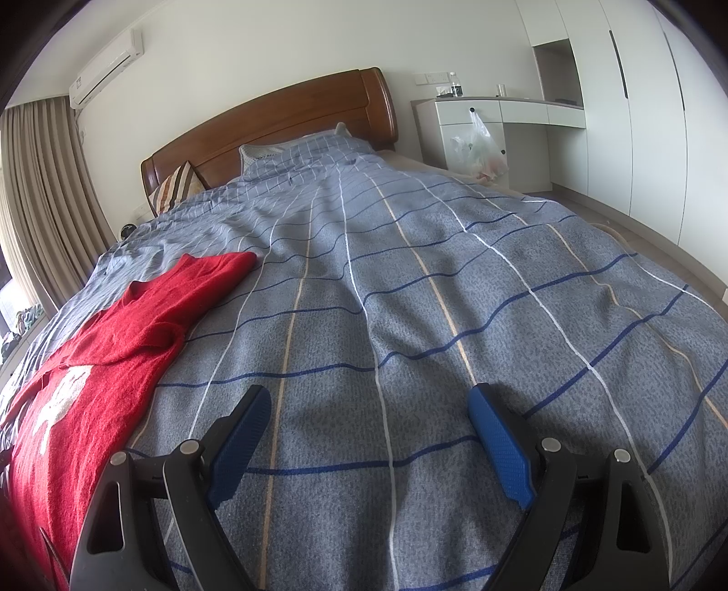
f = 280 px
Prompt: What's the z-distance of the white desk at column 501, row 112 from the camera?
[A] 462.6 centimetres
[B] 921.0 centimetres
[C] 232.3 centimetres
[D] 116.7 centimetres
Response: D

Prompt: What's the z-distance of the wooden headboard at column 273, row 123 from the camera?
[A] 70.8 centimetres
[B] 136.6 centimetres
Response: B

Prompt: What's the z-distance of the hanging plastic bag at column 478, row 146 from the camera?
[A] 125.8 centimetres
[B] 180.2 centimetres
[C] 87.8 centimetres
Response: A

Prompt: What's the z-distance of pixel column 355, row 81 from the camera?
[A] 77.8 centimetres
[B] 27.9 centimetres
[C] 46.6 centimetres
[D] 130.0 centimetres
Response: D

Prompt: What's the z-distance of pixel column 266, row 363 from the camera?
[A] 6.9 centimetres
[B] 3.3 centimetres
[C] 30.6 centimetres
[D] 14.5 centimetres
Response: D

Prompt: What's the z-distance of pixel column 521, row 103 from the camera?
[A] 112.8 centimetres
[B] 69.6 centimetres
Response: A

